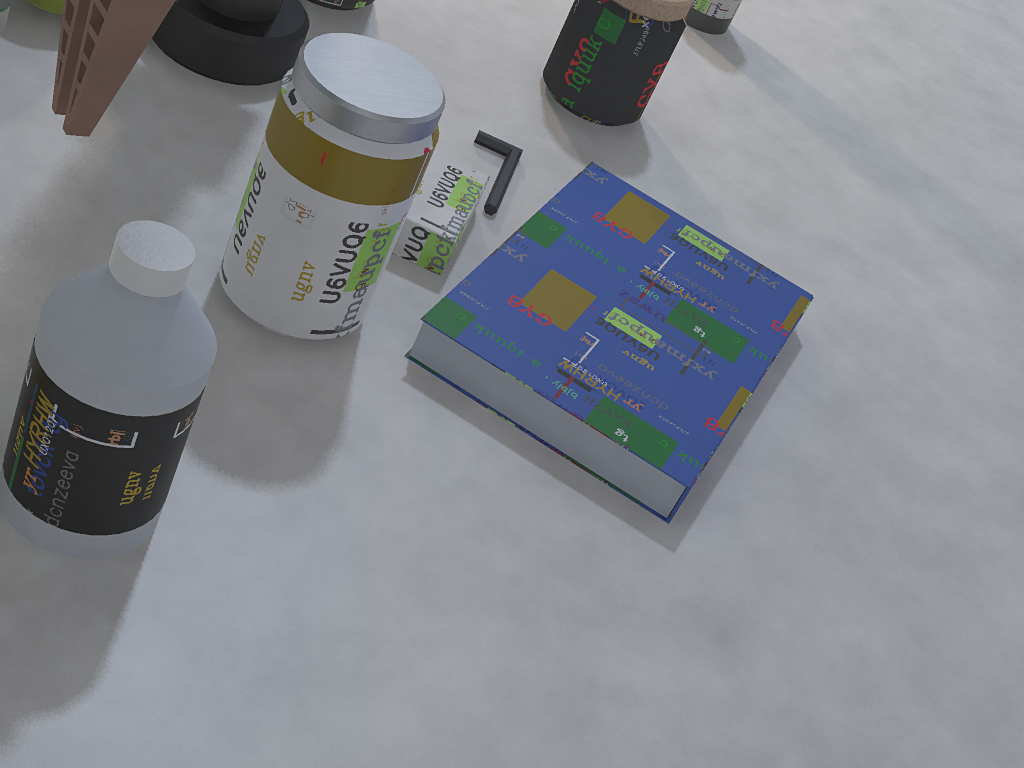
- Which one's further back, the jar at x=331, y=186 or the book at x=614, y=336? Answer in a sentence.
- The farther one is the book.
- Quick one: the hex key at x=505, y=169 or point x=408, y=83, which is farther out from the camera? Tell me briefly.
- Looks like the hex key at x=505, y=169.
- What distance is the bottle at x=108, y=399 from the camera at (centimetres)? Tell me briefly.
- Depth: 62.1 centimetres.
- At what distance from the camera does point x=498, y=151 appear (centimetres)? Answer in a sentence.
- Its depth is about 104.8 centimetres.
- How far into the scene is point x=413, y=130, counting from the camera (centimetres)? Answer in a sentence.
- It's 76.3 centimetres away.
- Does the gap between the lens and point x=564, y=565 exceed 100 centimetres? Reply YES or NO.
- NO.
